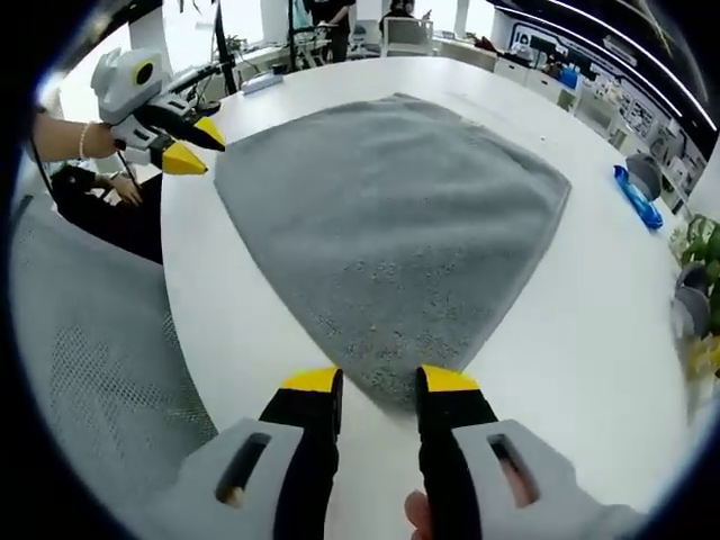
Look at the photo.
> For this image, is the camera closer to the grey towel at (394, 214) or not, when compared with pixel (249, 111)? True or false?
true
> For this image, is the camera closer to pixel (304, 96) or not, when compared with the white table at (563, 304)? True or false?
false
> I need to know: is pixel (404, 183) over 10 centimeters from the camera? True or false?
true
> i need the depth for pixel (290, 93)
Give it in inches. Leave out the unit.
15.6
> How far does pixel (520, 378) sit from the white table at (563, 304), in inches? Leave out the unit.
3.1
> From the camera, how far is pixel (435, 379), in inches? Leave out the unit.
3.5
